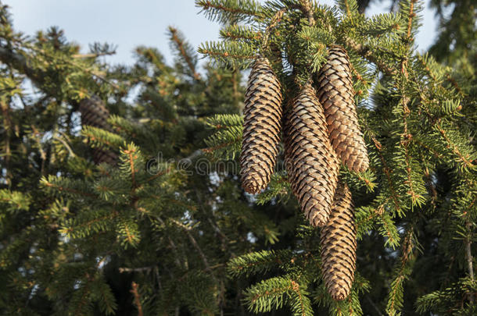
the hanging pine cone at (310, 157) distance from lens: 0.579 m.
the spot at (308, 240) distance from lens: 0.675 m.
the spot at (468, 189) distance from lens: 0.642 m.
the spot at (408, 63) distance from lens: 0.682 m.
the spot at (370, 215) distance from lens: 0.649 m.
